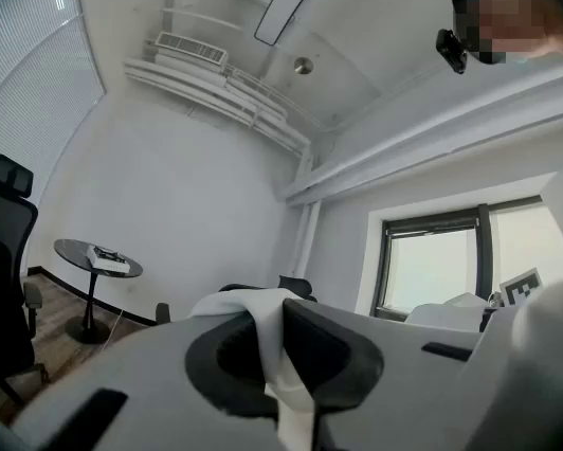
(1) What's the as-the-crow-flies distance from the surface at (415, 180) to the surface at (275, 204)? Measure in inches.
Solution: 67.4 in
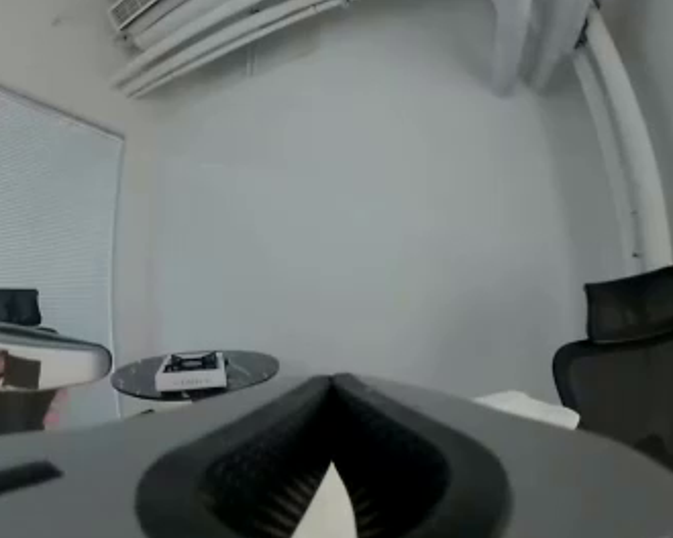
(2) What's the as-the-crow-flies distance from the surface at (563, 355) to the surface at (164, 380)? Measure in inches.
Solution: 49.3 in
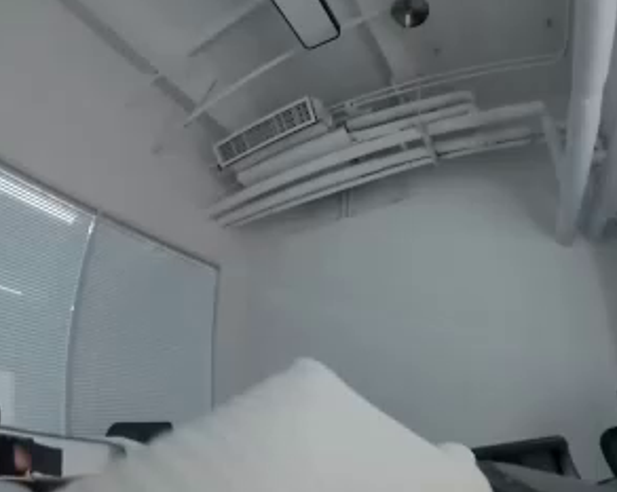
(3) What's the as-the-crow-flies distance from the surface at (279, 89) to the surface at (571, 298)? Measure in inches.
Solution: 110.4 in
